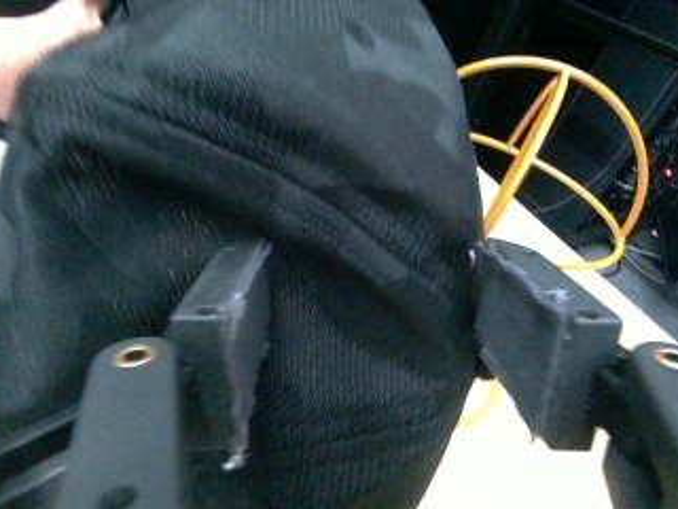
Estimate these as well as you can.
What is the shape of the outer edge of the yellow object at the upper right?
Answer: Rounded, like a ring
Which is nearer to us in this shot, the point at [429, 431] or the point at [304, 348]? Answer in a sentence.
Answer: The point at [304, 348] is nearer the lens.
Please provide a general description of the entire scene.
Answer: A black, mesh-like fabric item fills much of the view, with the dark jaws of a gripper on either side of it. A yellow frame-like object is visible at the upper right, near a white surface. The background beyond is mostly dark.
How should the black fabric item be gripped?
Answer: Gently, by a fold of fabric
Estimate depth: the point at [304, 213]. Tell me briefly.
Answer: 11.0cm or so.
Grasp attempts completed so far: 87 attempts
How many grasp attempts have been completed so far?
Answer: A total of 87 grasp attempts have been completed so far.
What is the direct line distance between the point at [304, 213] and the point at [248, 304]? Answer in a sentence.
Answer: My estimate is 3.8cm.
